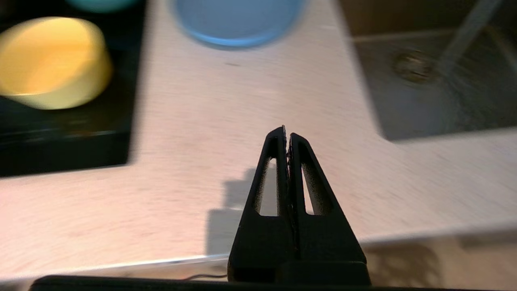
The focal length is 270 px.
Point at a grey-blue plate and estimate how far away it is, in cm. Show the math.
Location: (238, 20)
Endpoints: (181, 24), (293, 24)
Size in pixels = 293 - 181 = 112 px
Real size ~ 15.4 cm
Distance from the camera = focal length * real size / size in pixels = 270 * 15.4 / 112 = 37.1 cm
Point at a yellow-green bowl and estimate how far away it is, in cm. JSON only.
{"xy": [52, 63], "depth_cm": 33.6}
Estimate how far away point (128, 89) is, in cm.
33.7
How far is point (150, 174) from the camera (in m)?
0.290
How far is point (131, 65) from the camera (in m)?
0.352
